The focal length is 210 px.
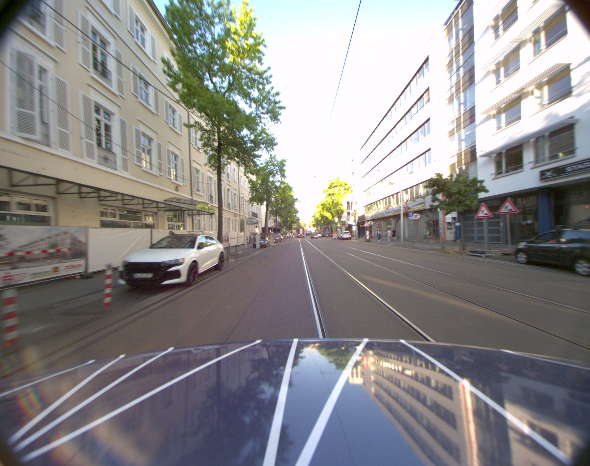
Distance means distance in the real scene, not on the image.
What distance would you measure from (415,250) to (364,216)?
26.6m

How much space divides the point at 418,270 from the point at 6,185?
1439 cm

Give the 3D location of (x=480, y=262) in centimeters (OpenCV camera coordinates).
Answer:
(915, 132, 1027)

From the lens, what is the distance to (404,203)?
26422mm

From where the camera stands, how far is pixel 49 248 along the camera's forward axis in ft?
22.7

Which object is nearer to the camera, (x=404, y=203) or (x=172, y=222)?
(x=172, y=222)

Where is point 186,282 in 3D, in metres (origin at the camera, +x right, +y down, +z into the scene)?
(-3.44, 1.48, 6.48)

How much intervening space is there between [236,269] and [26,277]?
6.69 m

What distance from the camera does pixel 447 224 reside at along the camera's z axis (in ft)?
64.3

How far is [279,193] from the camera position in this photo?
92.7 ft

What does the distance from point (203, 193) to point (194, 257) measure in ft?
48.7

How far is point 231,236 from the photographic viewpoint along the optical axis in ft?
83.6

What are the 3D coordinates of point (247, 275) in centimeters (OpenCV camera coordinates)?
(-209, 170, 883)

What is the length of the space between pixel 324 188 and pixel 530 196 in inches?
1474

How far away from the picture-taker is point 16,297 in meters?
6.13

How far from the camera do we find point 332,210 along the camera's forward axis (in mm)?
49124

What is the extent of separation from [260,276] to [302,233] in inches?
2679

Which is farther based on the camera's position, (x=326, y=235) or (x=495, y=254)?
(x=326, y=235)

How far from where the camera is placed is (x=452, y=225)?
19.6 meters

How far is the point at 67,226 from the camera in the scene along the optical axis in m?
8.20

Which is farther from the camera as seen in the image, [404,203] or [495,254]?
[404,203]

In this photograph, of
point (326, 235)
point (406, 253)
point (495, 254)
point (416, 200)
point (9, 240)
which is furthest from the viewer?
point (326, 235)

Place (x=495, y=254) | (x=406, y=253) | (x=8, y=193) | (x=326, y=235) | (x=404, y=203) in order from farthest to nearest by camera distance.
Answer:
1. (x=326, y=235)
2. (x=404, y=203)
3. (x=406, y=253)
4. (x=495, y=254)
5. (x=8, y=193)
